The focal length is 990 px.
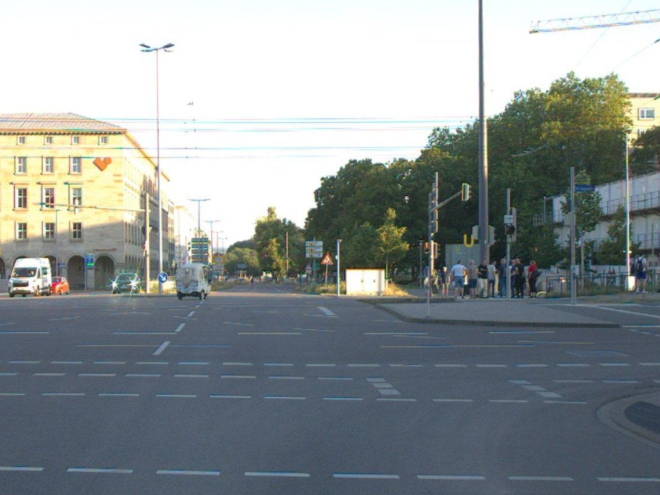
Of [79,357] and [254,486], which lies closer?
[254,486]

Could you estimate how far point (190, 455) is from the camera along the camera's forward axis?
27.4ft

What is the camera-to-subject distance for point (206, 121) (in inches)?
1401

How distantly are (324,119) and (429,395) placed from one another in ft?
80.6

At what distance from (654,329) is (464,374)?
9.45 metres

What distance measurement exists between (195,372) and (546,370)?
5.52 metres

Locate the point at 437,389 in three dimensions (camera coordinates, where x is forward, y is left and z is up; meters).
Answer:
(13.22, -1.43, -1.81)

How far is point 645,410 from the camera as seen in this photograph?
11.6 m

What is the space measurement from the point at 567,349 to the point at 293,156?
871 inches

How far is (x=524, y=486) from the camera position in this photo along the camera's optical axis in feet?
24.6

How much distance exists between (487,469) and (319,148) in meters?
29.1

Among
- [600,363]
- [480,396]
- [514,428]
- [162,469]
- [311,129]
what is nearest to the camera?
[162,469]

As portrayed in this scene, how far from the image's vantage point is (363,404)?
1173cm

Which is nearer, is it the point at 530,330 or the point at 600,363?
the point at 600,363

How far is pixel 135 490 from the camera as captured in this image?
7.21m

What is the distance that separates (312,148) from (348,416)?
26084 millimetres

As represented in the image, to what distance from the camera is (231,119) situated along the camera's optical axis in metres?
36.0

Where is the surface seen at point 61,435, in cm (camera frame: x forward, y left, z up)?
(913, 253, -169)

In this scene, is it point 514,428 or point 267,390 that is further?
point 267,390

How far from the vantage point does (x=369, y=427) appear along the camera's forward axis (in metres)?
10.0

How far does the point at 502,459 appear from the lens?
8575 mm

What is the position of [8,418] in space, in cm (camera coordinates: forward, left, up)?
(1006, 335, -170)

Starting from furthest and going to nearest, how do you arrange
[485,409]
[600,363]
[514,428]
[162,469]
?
[600,363]
[485,409]
[514,428]
[162,469]
